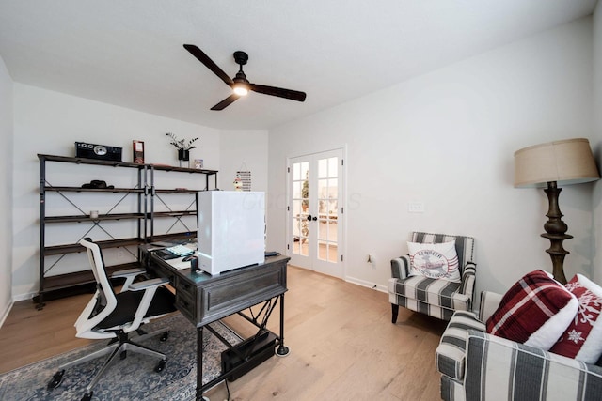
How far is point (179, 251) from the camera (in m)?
1.84
